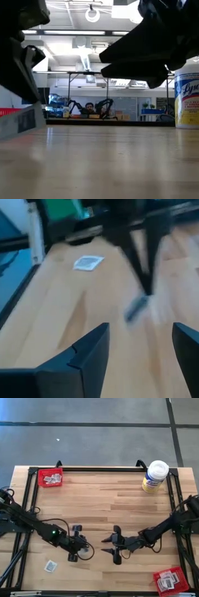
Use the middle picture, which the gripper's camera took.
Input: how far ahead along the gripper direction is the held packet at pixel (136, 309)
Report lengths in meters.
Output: 0.139
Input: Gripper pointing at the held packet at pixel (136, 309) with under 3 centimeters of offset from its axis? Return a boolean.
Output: False
